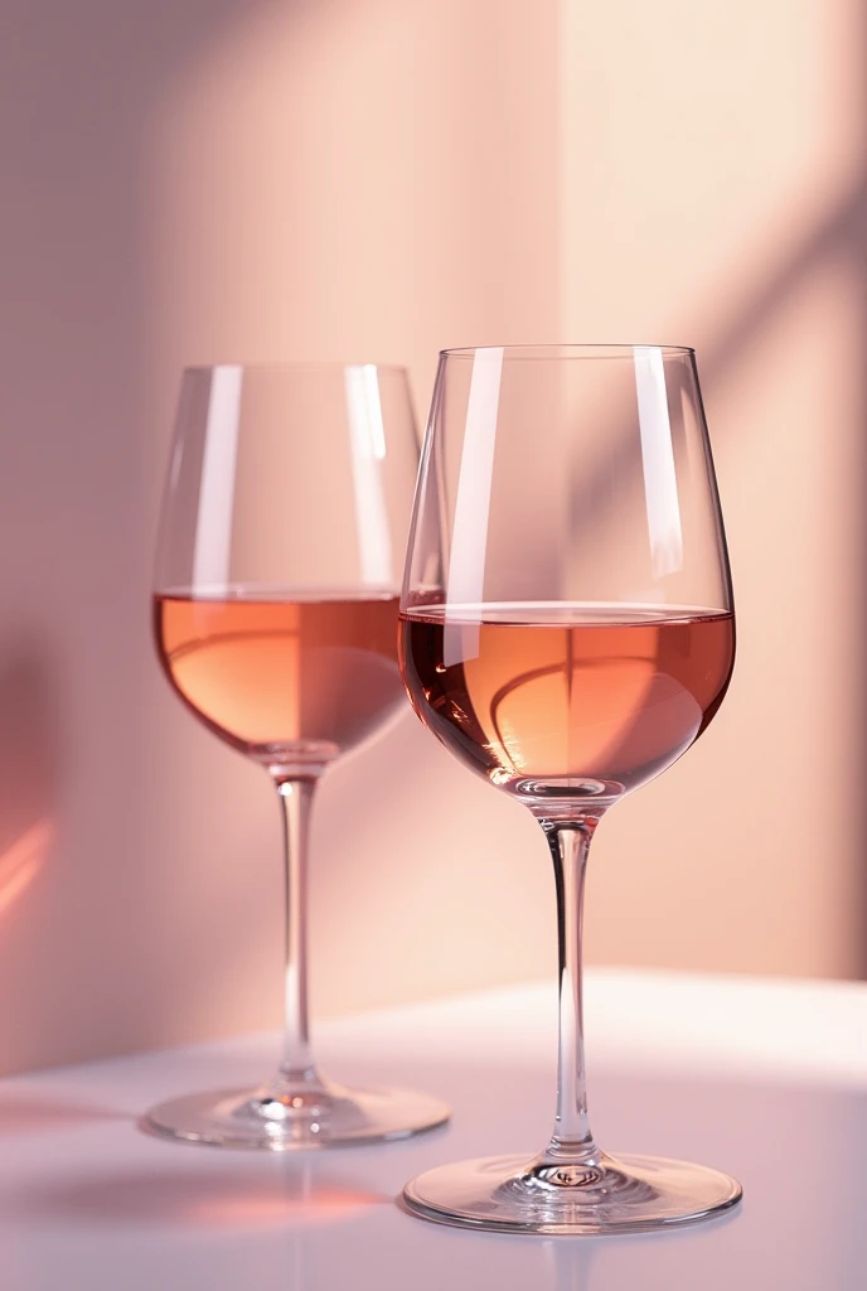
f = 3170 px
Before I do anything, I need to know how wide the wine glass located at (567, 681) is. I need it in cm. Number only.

7.9

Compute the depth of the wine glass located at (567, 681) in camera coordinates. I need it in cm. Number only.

75.9

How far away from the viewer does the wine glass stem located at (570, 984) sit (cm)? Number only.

79.0

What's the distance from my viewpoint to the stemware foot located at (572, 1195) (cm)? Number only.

78.3

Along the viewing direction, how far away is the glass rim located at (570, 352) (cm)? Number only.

77.1

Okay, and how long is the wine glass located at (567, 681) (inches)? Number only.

8.4

